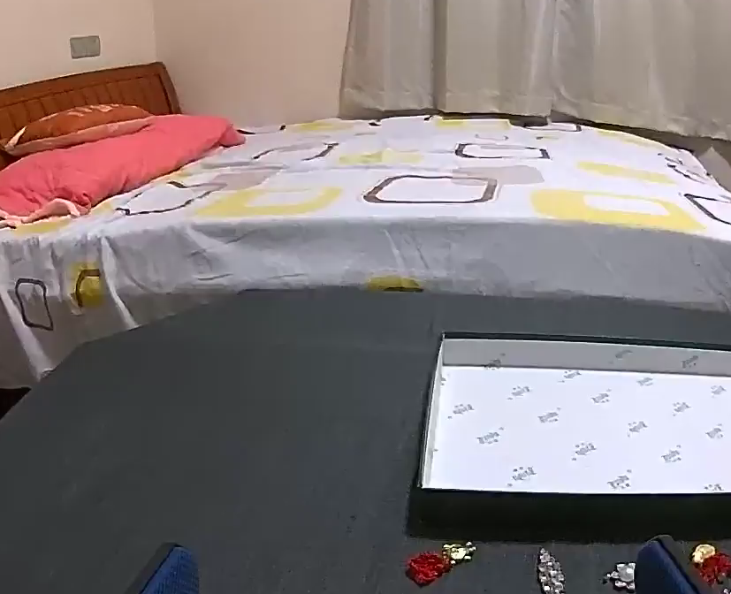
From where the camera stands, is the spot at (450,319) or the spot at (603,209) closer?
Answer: the spot at (450,319)
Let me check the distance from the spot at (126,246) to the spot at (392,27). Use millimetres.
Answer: 1475 mm
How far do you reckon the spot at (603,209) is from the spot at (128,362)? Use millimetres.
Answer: 678 mm
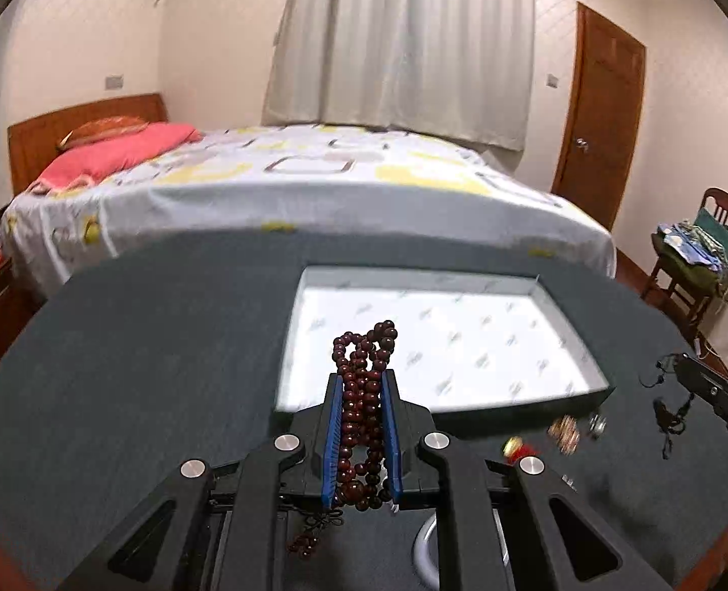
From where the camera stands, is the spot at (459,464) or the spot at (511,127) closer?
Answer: the spot at (459,464)
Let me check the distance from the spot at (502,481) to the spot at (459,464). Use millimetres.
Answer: 13 mm
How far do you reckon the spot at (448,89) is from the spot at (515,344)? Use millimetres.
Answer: 1813 mm
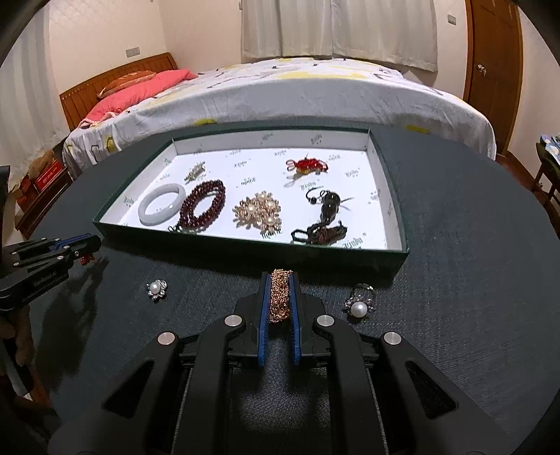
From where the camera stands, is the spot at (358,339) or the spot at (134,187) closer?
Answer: the spot at (358,339)
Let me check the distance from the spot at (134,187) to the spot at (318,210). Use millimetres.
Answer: 261 mm
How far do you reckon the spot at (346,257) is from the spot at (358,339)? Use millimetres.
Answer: 76 mm
